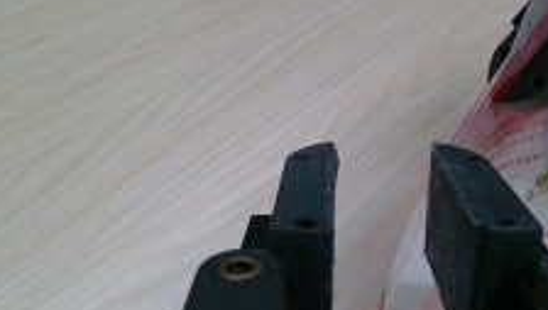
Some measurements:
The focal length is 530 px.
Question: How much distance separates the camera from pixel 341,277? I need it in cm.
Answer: 29.3 cm, roughly.

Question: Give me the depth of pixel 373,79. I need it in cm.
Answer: Estimated at 41.6 cm.

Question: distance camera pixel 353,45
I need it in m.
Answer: Roughly 0.448 m.

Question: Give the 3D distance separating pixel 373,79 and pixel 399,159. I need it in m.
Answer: Straight line: 0.087 m.

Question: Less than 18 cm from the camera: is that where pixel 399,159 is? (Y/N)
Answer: N

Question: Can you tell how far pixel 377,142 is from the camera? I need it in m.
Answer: 0.367 m from the camera.

